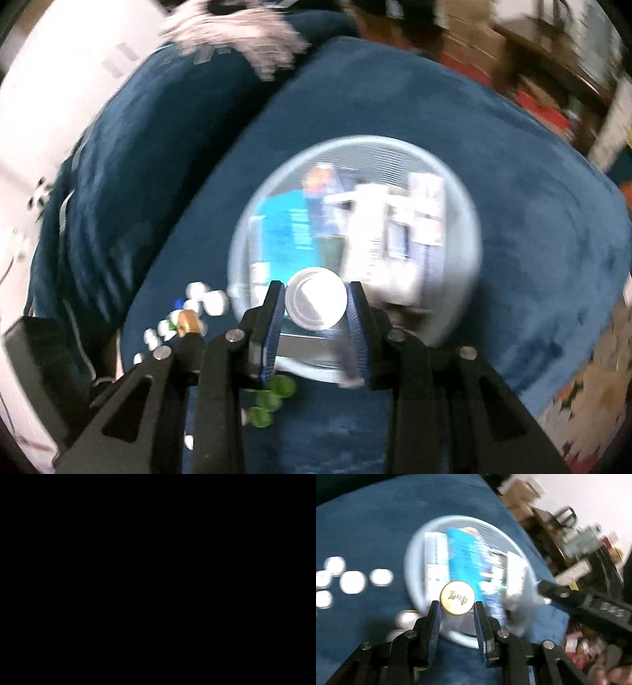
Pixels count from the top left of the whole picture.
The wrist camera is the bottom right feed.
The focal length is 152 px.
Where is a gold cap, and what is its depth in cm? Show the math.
Location: (457, 597)
Edge pixels: (439, 598), (475, 598)
Apparent span = 475 - 439 = 36 px
True span ≈ 2.9 cm
Distance = focal length * true span / apparent span = 152 * 2.9 / 36 = 12.2 cm
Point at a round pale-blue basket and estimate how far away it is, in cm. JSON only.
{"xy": [415, 551], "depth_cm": 22.2}
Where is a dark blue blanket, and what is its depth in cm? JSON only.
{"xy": [366, 521], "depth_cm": 28.6}
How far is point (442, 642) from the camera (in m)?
0.235
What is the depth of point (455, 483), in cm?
51.3
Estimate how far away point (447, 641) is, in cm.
24.0
